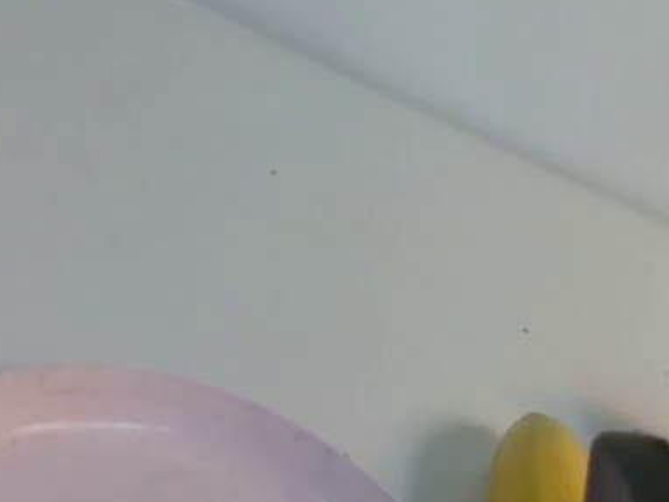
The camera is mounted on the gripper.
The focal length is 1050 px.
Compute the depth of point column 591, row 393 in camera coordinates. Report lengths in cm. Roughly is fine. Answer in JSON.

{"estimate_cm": 51}

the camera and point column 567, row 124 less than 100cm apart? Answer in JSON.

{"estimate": true}

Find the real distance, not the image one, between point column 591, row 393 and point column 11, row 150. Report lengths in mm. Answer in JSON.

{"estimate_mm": 289}

